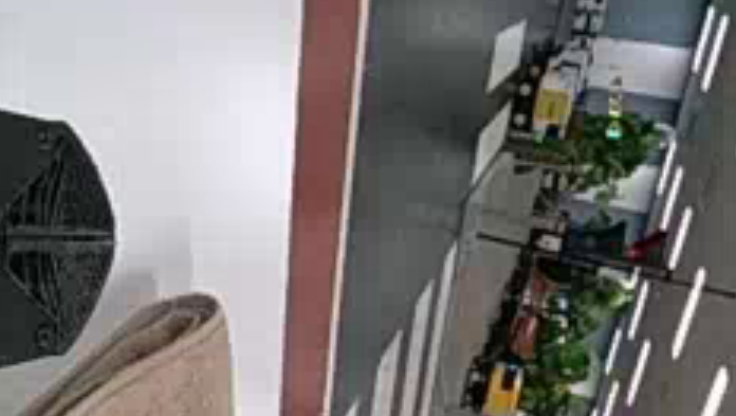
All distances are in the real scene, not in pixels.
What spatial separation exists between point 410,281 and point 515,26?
3.557 meters

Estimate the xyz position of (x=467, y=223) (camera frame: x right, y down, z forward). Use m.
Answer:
(0.975, 0.161, 6.808)

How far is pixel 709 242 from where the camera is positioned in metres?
8.640

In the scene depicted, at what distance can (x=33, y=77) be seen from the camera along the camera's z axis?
0.287m

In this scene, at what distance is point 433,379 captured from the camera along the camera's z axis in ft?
23.276

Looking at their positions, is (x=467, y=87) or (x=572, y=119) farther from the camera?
(x=572, y=119)

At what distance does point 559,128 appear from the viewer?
875.4 centimetres

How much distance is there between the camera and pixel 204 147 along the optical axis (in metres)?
0.423

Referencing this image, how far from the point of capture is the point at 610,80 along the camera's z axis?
560.02 inches

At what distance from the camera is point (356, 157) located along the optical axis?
3.369 m

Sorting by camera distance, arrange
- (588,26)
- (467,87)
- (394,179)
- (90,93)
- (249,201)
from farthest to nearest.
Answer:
(588,26) > (467,87) > (394,179) > (249,201) > (90,93)

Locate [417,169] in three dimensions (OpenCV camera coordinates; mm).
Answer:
(321, -249, 4599)

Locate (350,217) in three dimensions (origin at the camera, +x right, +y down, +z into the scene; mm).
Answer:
(-92, 51, 3503)

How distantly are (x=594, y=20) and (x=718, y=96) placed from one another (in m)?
4.176

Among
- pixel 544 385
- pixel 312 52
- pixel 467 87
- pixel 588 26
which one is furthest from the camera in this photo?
pixel 588 26

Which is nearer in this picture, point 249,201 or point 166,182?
point 166,182

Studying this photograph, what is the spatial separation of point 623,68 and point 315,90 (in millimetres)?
12753

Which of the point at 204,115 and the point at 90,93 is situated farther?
the point at 204,115

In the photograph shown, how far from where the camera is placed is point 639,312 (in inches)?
480.92

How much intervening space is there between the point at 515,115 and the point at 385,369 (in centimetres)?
479.0

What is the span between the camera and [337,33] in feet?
9.336

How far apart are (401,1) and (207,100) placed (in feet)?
10.783

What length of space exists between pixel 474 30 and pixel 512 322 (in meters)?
7.368
